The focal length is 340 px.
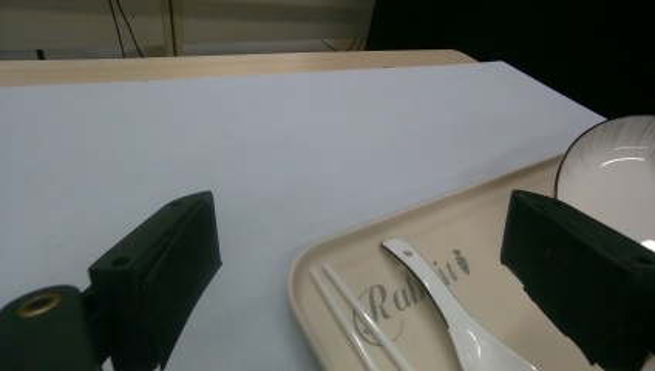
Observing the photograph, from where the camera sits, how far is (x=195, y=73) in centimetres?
39.2

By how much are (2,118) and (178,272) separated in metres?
0.275

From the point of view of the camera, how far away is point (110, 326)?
2.44 inches

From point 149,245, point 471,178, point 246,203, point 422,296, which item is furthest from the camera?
point 471,178

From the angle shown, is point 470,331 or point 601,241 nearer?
point 601,241

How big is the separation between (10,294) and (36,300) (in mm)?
148

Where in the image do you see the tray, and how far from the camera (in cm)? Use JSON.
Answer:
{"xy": [464, 215], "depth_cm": 27.0}

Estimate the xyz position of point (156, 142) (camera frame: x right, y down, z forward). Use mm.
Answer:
(-133, -33, 260)

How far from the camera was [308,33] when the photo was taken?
5.413ft

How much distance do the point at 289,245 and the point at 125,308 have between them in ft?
0.515

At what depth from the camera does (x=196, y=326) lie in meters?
0.167

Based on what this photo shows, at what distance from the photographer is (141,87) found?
31.0 cm

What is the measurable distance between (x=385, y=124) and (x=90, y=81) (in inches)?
12.12

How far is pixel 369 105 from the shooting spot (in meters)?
0.379

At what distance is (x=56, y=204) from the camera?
0.202 m

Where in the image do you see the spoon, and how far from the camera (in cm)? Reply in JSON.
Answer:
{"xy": [454, 325], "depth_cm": 18.3}

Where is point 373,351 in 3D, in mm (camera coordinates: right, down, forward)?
(23, 86, 173)

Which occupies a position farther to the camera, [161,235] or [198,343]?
[198,343]

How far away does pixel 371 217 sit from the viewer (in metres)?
0.251
